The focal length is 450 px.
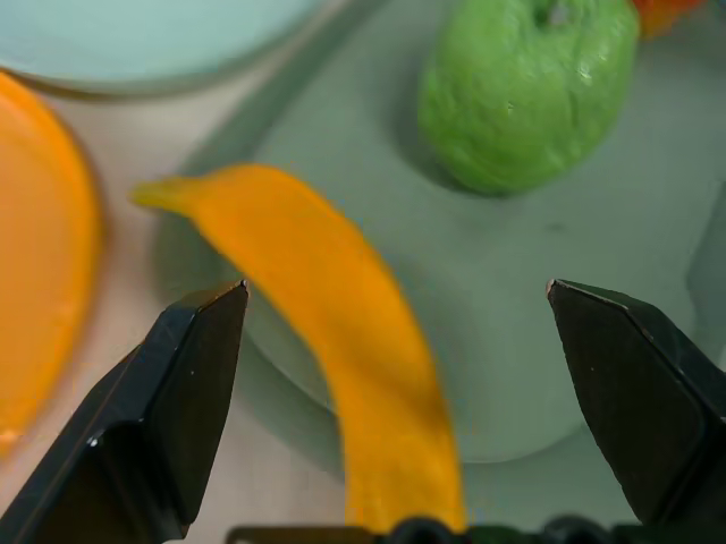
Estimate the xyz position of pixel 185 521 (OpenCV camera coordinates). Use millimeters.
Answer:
(-28, 39, 69)

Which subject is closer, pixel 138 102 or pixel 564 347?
pixel 564 347

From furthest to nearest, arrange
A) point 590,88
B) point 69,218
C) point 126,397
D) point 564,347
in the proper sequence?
point 69,218, point 590,88, point 564,347, point 126,397

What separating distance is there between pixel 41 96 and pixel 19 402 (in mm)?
121

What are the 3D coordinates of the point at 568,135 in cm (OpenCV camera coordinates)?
(6.4, -4.3, 13.8)

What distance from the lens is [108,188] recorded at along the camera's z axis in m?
0.17

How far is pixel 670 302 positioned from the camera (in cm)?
16.6

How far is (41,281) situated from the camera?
15.4cm

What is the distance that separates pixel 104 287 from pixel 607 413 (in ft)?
0.53

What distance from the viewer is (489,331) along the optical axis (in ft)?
0.52

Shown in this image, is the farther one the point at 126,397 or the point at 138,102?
the point at 138,102

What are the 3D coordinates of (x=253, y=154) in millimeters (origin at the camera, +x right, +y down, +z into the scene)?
(-44, -48, 181)

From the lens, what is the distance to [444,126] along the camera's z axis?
147 mm

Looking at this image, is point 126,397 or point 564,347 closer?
point 126,397

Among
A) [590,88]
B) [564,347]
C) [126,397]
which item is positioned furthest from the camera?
[590,88]

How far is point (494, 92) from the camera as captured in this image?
13.0 cm

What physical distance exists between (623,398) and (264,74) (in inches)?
7.14

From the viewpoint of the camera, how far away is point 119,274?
6.44 inches

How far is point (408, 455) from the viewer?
0.11 meters

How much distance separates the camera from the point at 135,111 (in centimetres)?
18.4

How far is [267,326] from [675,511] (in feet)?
0.40

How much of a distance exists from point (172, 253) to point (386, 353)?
3.65 inches

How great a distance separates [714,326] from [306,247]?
152mm
